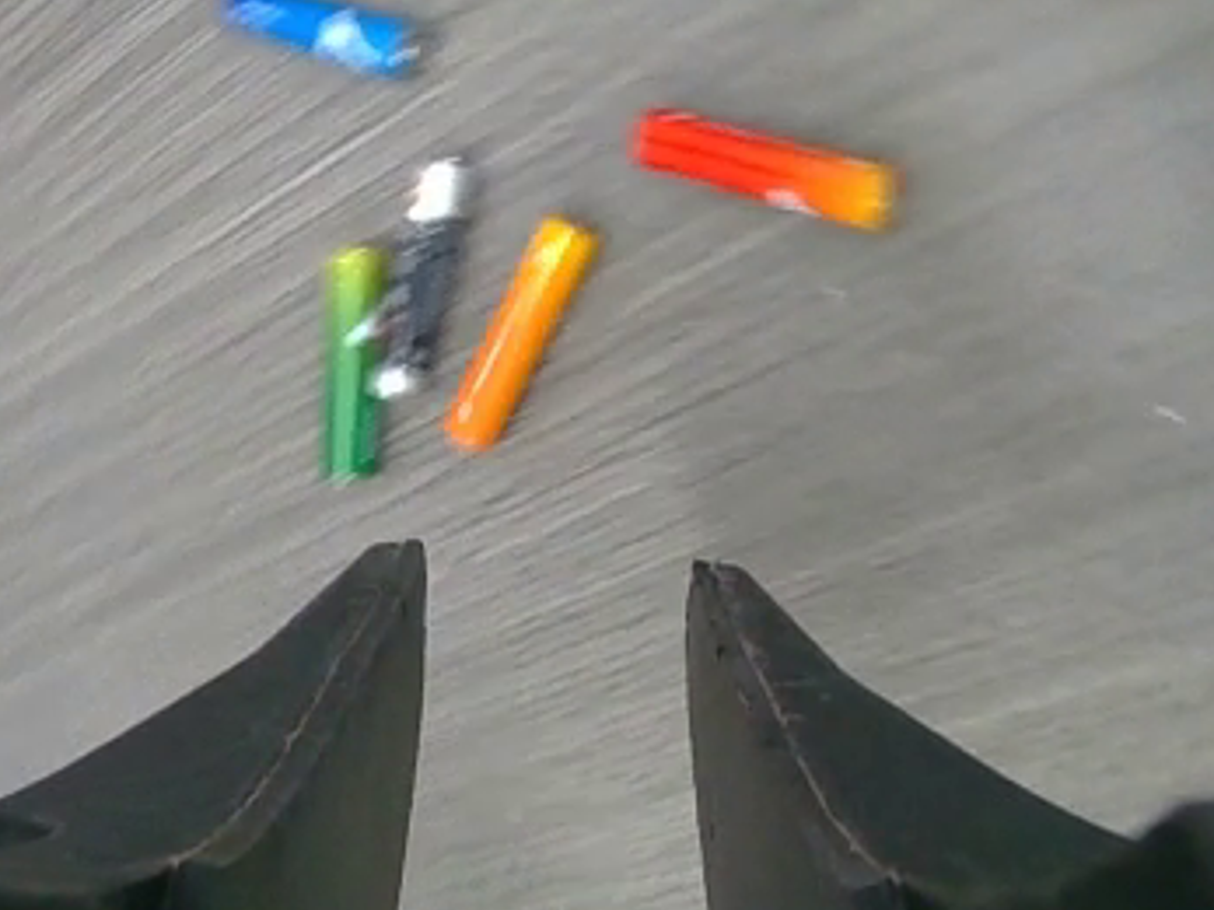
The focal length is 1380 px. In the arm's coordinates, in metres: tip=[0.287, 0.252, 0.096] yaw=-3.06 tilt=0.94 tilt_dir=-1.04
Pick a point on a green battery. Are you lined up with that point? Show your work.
Green battery: pixel (355, 274)
Where the gripper would land, going straight down: (819, 516)
Error right in the picture ≈ -0.085 m
Error up in the picture ≈ 0.040 m
Picture right, in the arm's axes = (cos(yaw), sin(yaw)) = (cos(-3.06), sin(-3.06)) = (-0.997, -0.082)
Picture up, in the arm's axes = (-sin(yaw), cos(yaw)) = (0.082, -0.997)
Move = error right · picture right + error up · picture up = -0.085 · (-0.997, -0.082) + 0.040 · (0.082, -0.997) = (0.088, -0.033) m
New position = tip + move = (0.287, 0.252) + (0.088, -0.033) = (0.375, 0.219) m
Length of the move = √(0.088² + (-0.033)²) = 0.094 m
Lined up (within 0.02 m)? 0.094 ≥ 0.02, so no
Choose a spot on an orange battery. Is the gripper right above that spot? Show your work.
Orange battery: pixel (558, 253)
Where the gripper would land, going straight down: (819, 516)
Error right in the picture ≈ -0.044 m
Error up in the picture ≈ 0.043 m
Picture right, in the arm's axes = (cos(yaw), sin(yaw)) = (cos(-3.06), sin(-3.06)) = (-0.997, -0.082)
Picture up, in the arm's axes = (-sin(yaw), cos(yaw)) = (0.082, -0.997)
Move = error right · picture right + error up · picture up = -0.044 · (-0.997, -0.082) + 0.043 · (0.082, -0.997) = (0.047, -0.039) m
New position = tip + move = (0.287, 0.252) + (0.047, -0.039) = (0.334, 0.213) m
Length of the move = √(0.047² + (-0.039)²) = 0.061 m
Lined up (within 0.02 m)? 0.061 ≥ 0.02, so no
